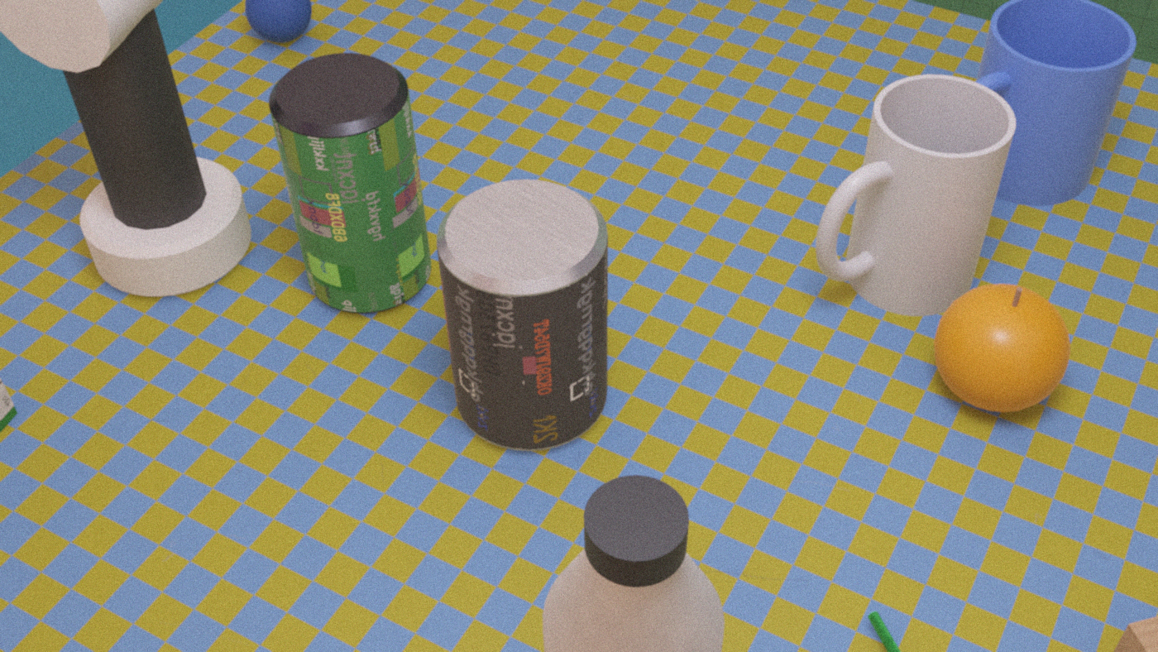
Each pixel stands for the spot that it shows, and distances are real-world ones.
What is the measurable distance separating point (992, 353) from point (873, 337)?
8.2 cm

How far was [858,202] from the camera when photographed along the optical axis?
65.8 centimetres

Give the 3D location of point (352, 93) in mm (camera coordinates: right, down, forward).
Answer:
(-106, -109, 604)

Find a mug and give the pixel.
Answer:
(920, 194)

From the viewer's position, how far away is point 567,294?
53.8 cm

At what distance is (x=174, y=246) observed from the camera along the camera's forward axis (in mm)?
663

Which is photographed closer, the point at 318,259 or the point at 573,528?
the point at 573,528

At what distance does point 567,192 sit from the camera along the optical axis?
1.870 ft

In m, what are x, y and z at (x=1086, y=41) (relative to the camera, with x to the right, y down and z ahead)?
(0.285, -0.159, 0.722)

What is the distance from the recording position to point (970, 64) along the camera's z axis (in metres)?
0.826

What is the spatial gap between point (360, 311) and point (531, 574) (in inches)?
7.22

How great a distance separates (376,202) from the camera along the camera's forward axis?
620 mm

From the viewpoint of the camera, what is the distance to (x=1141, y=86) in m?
0.807

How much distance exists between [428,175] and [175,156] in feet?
0.509

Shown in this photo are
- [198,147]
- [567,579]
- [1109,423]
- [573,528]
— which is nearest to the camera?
[567,579]

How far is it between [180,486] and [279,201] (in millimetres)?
205

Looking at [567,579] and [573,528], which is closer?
[567,579]

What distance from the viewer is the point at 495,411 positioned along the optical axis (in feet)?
1.928
